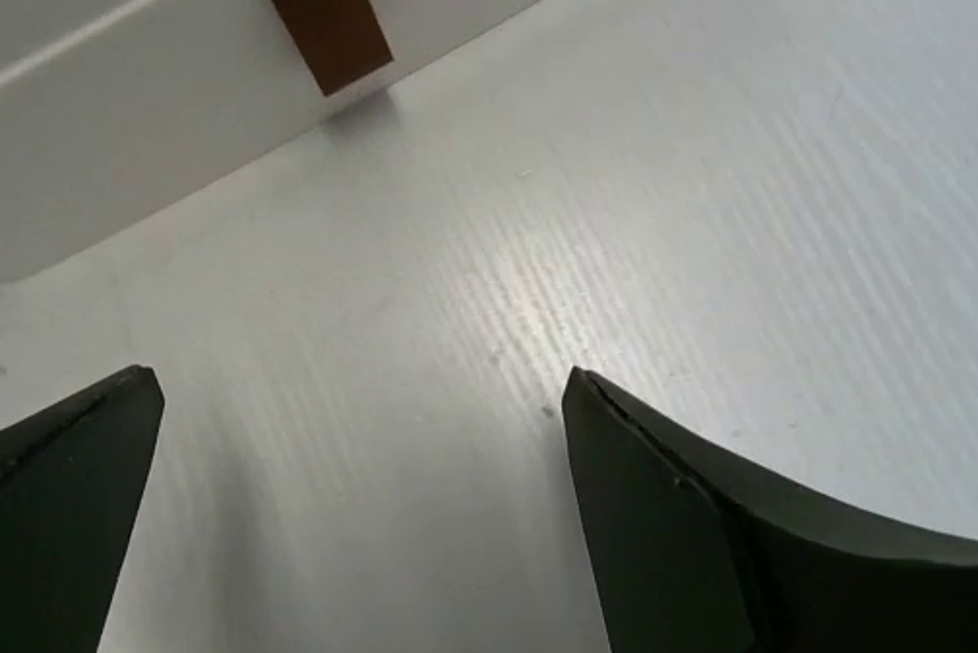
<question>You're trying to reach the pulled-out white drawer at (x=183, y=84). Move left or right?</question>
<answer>Left</answer>
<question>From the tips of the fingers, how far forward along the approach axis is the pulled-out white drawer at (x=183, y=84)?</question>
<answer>7.2 cm</answer>
